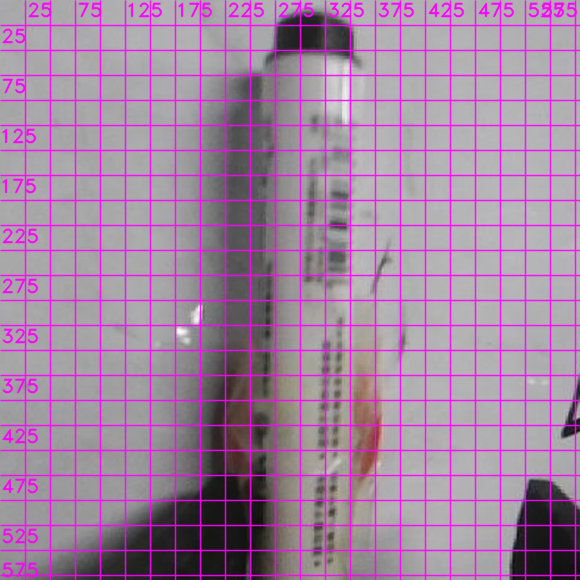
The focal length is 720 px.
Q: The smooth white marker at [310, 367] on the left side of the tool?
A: Yes.
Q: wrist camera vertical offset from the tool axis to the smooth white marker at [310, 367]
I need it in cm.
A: Just 2.9 cm up.
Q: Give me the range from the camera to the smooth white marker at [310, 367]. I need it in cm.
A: That's 10.4 cm.
